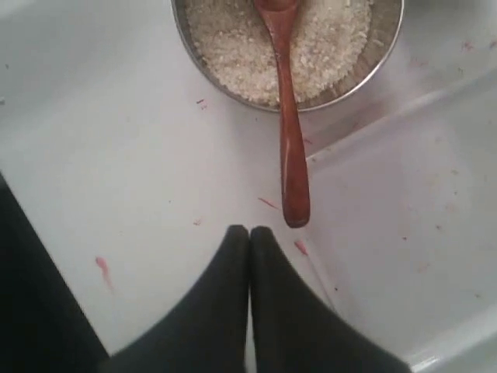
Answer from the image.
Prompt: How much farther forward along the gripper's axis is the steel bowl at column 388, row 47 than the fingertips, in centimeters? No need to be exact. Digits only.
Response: 14

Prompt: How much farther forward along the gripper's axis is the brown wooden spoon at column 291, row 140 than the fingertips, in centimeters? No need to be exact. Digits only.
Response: 10

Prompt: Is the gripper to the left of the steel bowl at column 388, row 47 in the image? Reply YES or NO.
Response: YES

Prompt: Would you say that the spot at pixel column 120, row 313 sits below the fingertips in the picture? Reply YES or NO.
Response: YES

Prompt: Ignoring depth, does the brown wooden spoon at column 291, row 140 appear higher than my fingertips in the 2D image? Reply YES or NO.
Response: YES

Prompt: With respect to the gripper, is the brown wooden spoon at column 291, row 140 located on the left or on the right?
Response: right

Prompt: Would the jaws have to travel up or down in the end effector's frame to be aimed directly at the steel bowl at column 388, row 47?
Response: up

